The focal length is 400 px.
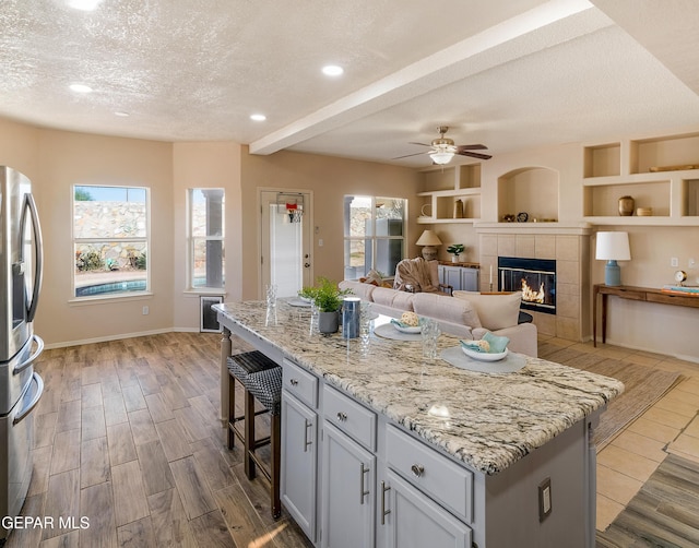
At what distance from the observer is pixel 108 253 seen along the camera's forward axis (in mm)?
5680

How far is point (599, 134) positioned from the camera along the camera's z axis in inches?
207

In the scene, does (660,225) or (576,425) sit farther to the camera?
(660,225)

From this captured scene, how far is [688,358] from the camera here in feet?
16.4

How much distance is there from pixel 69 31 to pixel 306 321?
245 cm

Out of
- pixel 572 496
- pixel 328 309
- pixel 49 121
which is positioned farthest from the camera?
pixel 49 121

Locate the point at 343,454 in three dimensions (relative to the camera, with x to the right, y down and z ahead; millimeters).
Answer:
(-24, 731, 1619)

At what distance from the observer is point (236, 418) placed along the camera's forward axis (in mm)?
2930

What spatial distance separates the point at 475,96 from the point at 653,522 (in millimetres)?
3469

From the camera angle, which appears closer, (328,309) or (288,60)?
(328,309)

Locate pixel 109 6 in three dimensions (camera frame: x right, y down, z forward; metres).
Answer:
(-1.38, -1.54, 2.31)

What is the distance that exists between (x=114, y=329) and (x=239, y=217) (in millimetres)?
2373

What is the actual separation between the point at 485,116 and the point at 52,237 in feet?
18.2

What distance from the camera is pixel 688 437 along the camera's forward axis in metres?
3.04

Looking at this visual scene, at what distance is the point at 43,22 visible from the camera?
8.20 ft

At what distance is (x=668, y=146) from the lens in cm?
522

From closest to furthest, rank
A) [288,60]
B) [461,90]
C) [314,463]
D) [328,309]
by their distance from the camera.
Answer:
[314,463]
[328,309]
[288,60]
[461,90]

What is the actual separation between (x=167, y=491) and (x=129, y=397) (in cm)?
164

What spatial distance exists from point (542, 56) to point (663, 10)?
119 cm

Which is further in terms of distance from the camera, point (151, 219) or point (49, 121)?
point (151, 219)

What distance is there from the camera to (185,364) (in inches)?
182

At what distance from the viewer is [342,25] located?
8.21ft

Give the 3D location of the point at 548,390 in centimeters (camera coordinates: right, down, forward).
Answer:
(75, 44, 150)
